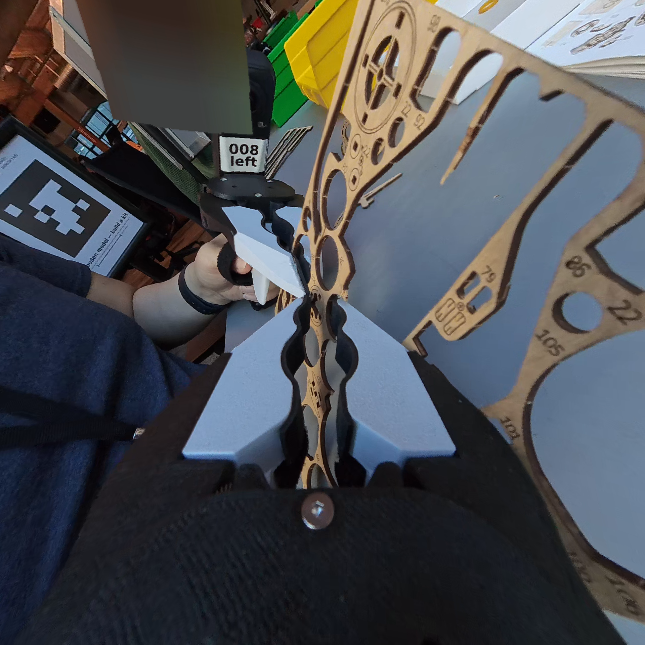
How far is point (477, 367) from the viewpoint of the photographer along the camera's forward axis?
142 mm

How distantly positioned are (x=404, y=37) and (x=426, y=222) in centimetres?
15.0

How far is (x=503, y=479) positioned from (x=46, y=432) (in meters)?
0.275

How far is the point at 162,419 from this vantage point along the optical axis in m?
0.072

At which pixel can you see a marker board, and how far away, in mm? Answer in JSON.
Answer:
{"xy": [59, 209], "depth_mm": 621}

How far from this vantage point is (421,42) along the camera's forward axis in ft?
0.242

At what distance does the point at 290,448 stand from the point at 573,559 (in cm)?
8.1

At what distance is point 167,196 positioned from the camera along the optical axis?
1.020m

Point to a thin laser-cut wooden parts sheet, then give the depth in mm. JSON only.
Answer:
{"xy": [384, 115], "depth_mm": 89}

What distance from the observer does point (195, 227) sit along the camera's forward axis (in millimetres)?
3466

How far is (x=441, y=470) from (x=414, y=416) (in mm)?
14

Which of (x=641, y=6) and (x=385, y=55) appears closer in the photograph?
(x=385, y=55)

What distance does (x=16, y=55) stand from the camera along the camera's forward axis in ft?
13.445

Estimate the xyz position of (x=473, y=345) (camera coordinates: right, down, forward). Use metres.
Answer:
(0.083, 0.013, 0.149)

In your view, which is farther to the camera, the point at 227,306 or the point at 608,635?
the point at 227,306

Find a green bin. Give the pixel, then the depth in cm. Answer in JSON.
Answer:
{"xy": [286, 83], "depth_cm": 61.9}

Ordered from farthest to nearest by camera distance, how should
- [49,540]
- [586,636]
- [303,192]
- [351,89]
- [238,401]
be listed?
[303,192] > [49,540] > [351,89] > [238,401] > [586,636]

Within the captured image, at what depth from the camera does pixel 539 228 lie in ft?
0.521

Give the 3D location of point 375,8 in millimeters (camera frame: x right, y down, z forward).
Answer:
(16, -97, 84)

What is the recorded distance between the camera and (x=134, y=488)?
57 millimetres
